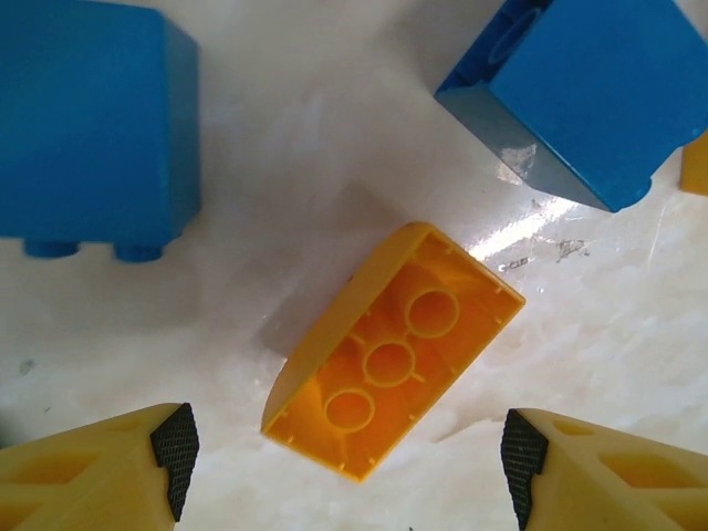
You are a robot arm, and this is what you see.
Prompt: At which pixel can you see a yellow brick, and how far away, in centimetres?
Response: 393,349, 10.7 cm

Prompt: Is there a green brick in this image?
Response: nope

